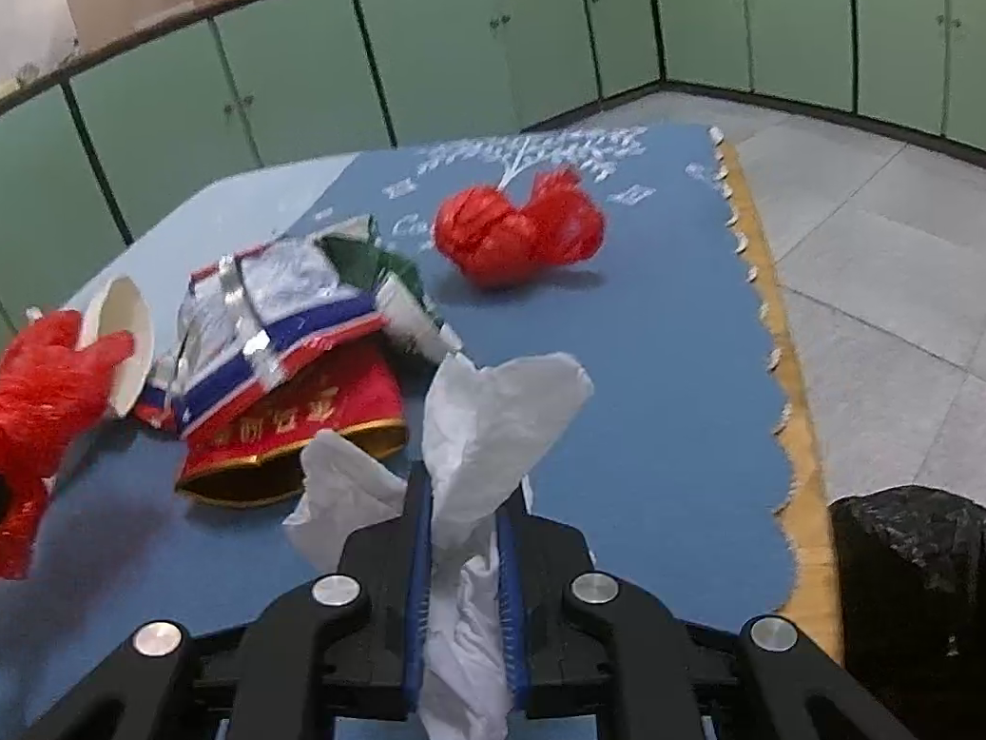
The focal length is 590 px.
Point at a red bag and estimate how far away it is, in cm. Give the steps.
Position in the image: (500, 243)
Edges: (437, 247), (602, 213)
Apparent span = √((602 − 437)² + (247 − 213)²) = 168 px
Actual span ≈ 8.6 cm
Depth = focal length × actual span / apparent span = 590 × 8.6 / 168 = 30.2 cm
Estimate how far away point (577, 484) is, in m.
0.196
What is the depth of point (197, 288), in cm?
27.7
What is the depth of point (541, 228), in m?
0.296
